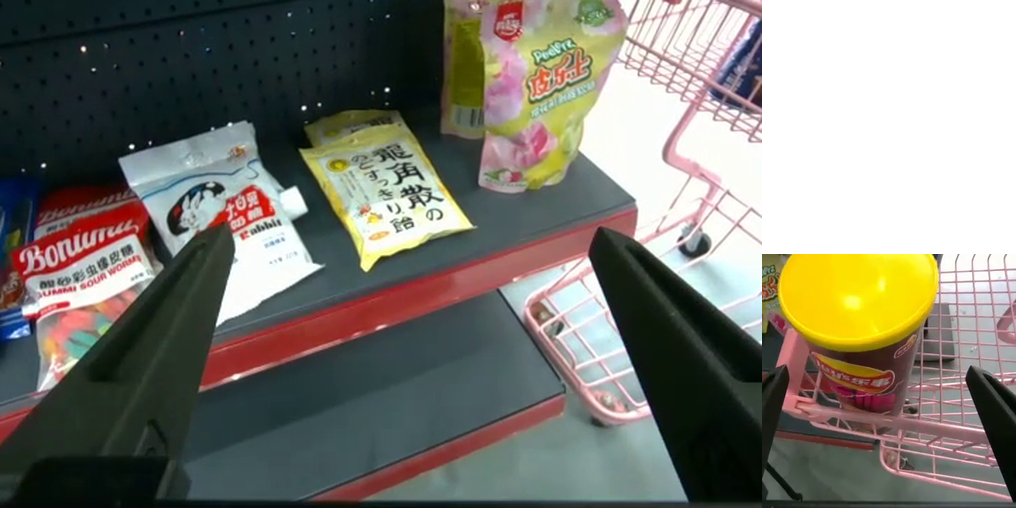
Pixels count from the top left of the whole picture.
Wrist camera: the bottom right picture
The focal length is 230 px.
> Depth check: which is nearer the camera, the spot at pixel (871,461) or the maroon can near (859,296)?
the maroon can near (859,296)
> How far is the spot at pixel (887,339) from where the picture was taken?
about 85 mm
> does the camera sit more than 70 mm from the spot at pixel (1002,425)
yep
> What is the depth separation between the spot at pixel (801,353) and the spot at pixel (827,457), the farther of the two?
about 639 mm
